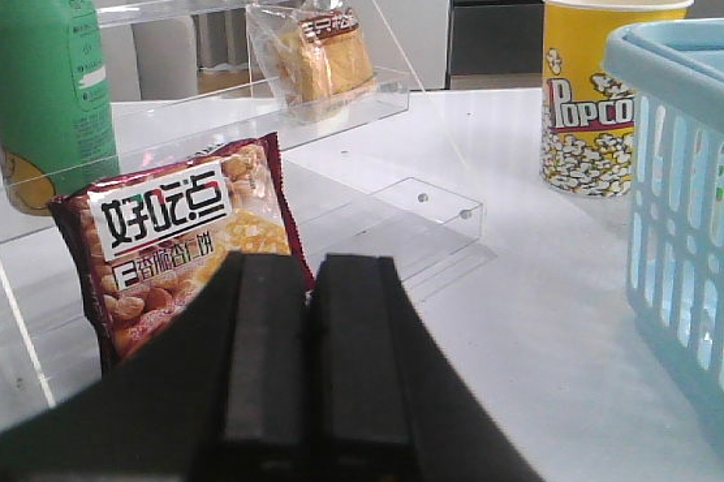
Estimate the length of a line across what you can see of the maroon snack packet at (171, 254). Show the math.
True size ≈ 13.7 cm
Opposite edges: (81, 283), (292, 217)
Size in pixels = √((292 - 81)² + (283 - 217)²) = 221 px
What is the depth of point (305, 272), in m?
0.476
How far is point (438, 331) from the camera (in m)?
0.419
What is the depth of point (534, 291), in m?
0.459
